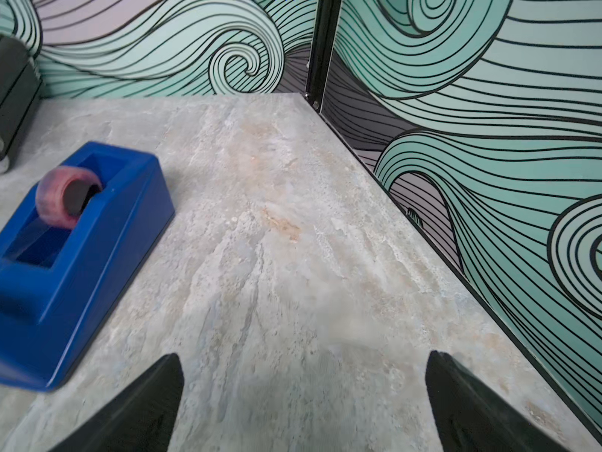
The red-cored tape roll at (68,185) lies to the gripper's left.
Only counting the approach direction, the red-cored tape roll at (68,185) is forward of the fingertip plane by 10 centimeters.
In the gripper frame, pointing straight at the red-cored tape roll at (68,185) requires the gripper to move up.
